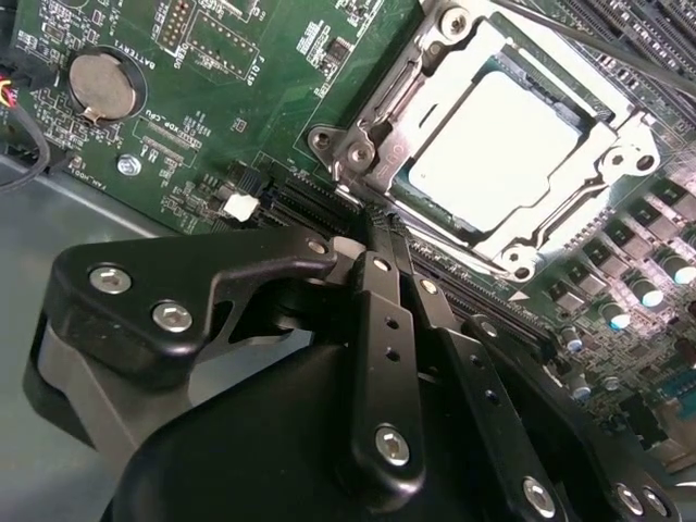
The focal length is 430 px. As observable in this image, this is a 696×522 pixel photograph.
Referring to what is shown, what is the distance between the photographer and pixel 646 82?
0.426 ft

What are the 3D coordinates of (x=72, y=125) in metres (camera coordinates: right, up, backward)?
(-0.093, 0.046, -0.146)

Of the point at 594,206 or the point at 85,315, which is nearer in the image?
the point at 85,315

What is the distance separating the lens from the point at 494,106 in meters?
0.129

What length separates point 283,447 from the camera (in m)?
0.063

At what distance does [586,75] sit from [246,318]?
0.401ft

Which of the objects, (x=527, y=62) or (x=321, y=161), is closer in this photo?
(x=527, y=62)

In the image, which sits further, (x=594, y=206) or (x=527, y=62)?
(x=594, y=206)

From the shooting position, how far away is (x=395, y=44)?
12.8 centimetres

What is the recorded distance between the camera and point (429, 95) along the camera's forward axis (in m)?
0.129

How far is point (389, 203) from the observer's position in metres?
0.154

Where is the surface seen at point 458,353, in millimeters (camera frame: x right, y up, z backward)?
(24, -20, -92)

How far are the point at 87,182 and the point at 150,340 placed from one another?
0.120 meters

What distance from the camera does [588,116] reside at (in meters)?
0.133

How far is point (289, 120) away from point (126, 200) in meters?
0.070

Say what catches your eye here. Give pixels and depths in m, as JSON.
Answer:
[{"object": "green circuit board", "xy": [240, 99], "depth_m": 0.139}]

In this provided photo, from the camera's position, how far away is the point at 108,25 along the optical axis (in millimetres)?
128
